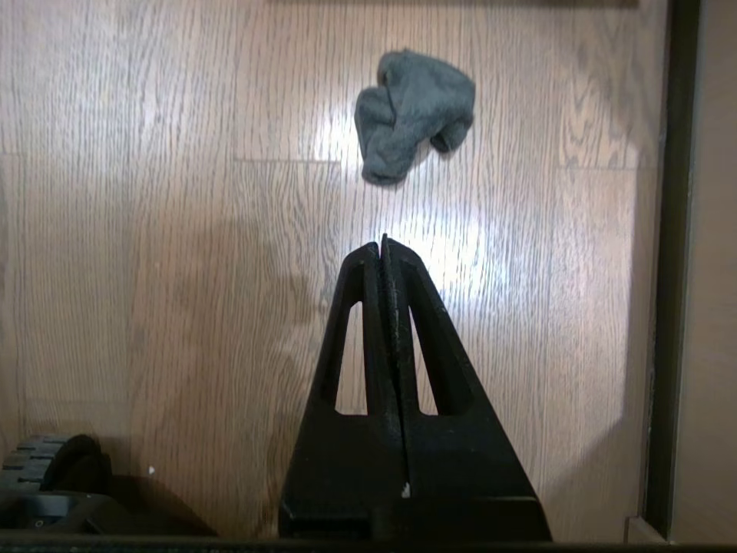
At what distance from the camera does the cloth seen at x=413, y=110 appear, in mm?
510 mm.

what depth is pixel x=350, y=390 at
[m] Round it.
0.58 m.

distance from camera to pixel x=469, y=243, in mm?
592 mm.

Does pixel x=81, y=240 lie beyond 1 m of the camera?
No.

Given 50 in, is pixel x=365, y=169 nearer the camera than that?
Yes.

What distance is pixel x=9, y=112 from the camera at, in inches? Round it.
22 in.

